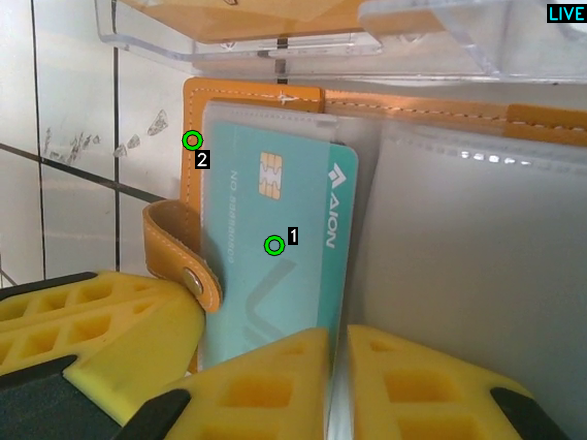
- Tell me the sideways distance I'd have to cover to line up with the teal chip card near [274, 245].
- left: 0.016 m
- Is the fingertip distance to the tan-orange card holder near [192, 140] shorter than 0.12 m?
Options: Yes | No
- Yes
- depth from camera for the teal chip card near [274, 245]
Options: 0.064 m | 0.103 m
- 0.103 m
